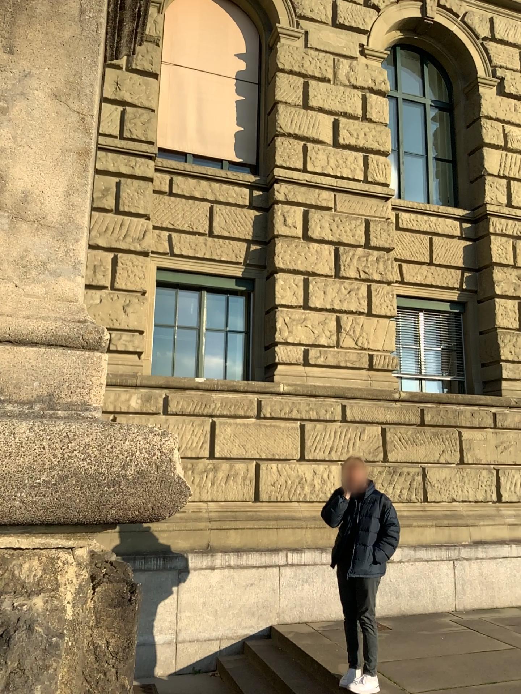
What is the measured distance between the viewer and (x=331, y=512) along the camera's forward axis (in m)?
4.98

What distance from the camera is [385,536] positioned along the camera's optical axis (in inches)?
188

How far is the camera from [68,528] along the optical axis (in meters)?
0.92

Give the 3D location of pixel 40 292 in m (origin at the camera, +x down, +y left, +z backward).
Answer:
(-0.08, 0.39, -1.02)

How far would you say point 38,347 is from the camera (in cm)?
98

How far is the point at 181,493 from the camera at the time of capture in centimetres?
85

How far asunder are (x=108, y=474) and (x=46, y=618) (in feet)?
0.80

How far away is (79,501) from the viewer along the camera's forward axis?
0.81 metres

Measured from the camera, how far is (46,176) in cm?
106

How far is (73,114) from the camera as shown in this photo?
1.10 m

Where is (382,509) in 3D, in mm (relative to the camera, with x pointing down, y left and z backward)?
(1424, -1030, -4836)

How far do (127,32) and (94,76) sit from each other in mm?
459

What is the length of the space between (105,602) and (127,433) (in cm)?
32

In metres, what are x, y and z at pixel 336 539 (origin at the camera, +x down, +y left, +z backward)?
(1.72, -0.66, -4.96)

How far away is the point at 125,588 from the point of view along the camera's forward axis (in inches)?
38.8
